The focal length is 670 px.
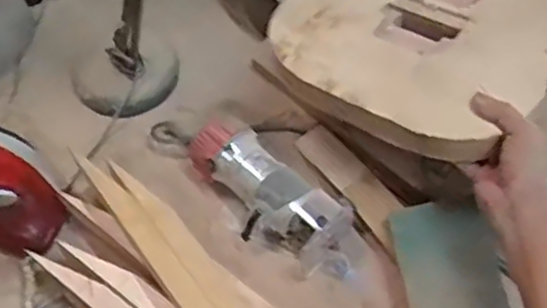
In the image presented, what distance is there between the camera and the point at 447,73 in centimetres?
68.9

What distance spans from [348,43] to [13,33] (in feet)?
1.66

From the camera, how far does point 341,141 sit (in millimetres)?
838

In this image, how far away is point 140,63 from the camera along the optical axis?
0.90 m

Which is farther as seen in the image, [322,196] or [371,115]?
[322,196]

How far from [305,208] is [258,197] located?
0.180 ft

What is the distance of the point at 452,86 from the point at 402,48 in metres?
0.07

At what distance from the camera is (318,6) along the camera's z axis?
771 millimetres

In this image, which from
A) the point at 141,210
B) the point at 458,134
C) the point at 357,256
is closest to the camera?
the point at 458,134

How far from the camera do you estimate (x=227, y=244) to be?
2.653ft

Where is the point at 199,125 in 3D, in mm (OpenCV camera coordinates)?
(-99, -38, 903)

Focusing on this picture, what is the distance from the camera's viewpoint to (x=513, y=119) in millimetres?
634

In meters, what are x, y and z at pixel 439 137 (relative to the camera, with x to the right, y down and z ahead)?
(0.161, -0.016, 0.645)

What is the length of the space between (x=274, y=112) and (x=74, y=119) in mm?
272

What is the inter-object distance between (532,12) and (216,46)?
422 mm

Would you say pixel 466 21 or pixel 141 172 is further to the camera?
pixel 141 172

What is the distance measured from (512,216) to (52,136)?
2.014 ft

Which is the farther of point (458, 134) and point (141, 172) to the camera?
point (141, 172)

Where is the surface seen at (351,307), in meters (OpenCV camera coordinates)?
(0.091, 0.178, 0.763)

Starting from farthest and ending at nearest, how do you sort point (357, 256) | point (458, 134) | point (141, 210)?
1. point (357, 256)
2. point (141, 210)
3. point (458, 134)

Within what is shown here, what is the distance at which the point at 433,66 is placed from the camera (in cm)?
69.2

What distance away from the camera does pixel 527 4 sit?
2.432 ft

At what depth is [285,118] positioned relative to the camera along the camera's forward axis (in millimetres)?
916
